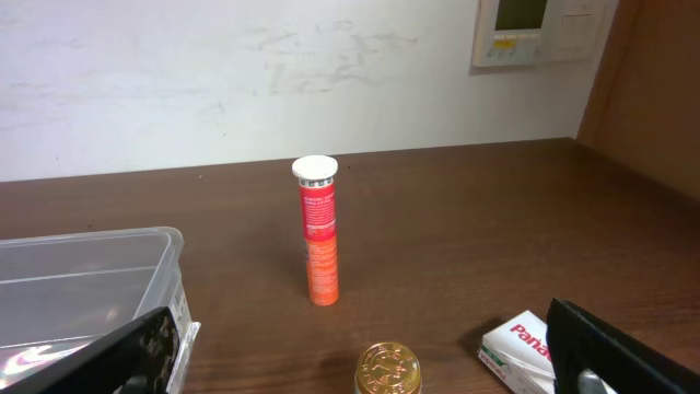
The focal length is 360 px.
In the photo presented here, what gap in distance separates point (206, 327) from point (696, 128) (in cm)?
66.2

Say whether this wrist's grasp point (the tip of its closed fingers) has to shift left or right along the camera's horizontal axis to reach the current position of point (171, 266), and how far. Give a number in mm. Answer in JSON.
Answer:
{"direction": "left", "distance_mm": 119}

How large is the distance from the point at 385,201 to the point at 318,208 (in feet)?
0.747

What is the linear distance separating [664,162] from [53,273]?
2.482 ft

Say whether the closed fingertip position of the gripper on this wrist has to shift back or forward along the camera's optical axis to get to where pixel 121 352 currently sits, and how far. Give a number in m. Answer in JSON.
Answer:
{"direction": "back", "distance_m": 0.025}

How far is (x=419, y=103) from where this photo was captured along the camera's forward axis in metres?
0.601

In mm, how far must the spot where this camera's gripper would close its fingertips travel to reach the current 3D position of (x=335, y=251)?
211

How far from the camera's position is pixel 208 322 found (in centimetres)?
31.0

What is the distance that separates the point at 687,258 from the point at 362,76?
0.464 m

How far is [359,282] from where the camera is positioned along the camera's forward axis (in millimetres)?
351

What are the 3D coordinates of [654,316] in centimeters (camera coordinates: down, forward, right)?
(10.6, 30.7, 26.9)

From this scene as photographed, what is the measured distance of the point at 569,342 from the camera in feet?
0.253

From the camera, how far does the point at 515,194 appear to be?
500mm

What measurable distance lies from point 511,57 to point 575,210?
0.275m

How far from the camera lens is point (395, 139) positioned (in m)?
0.628

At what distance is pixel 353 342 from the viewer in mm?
291

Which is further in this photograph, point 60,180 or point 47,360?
point 60,180

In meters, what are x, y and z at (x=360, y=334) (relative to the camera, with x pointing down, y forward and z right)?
(0.116, 0.297, 0.011)

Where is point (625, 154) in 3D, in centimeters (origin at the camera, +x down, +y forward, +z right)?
(-6.9, 59.1, 46.8)

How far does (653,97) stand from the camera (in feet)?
1.768

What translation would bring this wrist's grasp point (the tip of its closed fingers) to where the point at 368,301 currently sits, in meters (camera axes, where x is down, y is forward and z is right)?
(0.063, 0.234, 0.020)

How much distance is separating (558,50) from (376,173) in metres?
0.368

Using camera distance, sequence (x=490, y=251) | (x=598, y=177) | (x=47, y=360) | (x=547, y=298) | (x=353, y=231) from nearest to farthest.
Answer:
(x=47, y=360), (x=547, y=298), (x=490, y=251), (x=353, y=231), (x=598, y=177)

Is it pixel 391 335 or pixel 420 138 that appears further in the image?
pixel 420 138

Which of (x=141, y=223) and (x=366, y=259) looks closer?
(x=366, y=259)

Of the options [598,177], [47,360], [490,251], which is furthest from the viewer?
[598,177]

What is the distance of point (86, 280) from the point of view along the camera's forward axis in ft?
0.889
